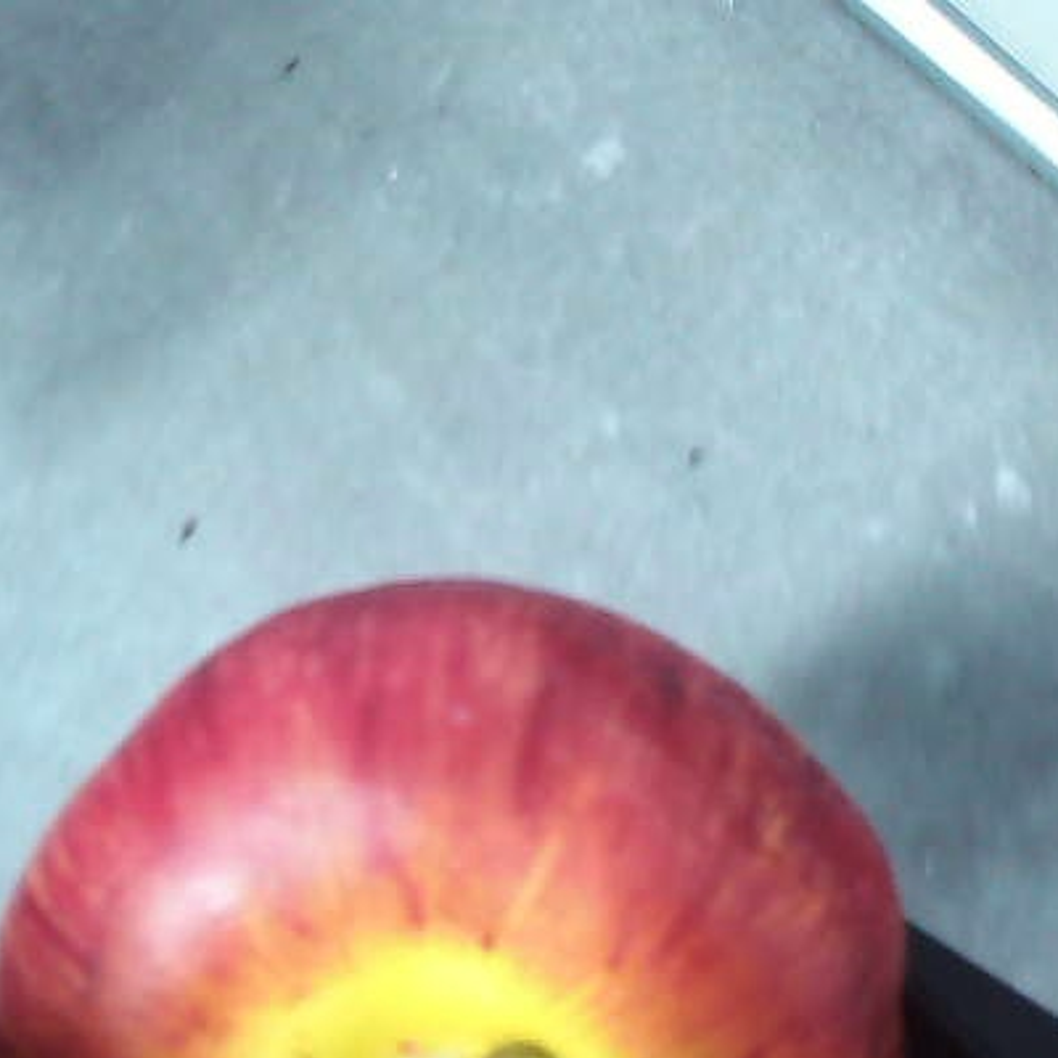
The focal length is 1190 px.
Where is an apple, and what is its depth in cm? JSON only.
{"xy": [456, 927], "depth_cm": 7.3}
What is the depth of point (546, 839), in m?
0.073
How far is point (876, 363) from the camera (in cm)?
27.5
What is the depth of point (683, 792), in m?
0.075
